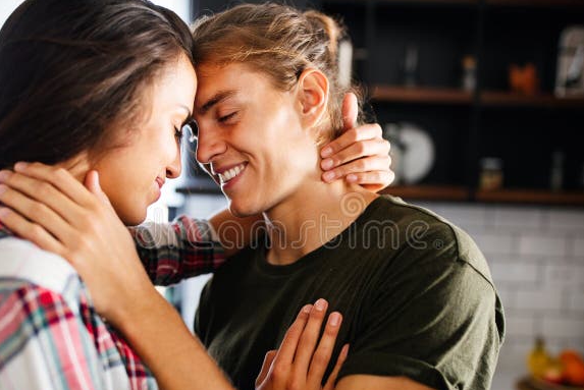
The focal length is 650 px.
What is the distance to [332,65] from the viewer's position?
4.97 ft

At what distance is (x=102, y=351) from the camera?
0.88 m

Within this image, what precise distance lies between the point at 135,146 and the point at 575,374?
91.9 inches

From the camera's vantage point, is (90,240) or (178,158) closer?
(90,240)

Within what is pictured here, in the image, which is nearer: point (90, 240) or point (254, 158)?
point (90, 240)

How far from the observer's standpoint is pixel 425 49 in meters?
3.16

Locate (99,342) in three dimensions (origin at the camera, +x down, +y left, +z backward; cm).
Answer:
(20, 26, -88)

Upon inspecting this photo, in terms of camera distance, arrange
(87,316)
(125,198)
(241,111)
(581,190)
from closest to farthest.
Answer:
(87,316) → (125,198) → (241,111) → (581,190)

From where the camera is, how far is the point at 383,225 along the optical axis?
4.06 ft

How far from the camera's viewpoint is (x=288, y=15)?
4.70 ft

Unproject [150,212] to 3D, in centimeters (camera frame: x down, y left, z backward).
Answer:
(4, 36, -165)

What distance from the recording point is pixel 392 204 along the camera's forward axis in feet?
4.19

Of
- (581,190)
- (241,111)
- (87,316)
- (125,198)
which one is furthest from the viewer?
(581,190)

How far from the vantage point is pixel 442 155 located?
318cm

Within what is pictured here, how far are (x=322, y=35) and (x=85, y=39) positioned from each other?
2.15 ft

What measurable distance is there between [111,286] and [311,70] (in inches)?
25.9

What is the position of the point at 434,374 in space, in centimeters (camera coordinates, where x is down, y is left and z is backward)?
(26, -21, -95)

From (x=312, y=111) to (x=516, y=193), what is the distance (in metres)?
1.76

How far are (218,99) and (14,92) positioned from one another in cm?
43

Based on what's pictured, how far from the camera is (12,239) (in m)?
0.85

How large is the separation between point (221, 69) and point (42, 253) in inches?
23.0

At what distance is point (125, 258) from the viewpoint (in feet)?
3.22

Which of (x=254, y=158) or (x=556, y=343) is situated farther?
(x=556, y=343)
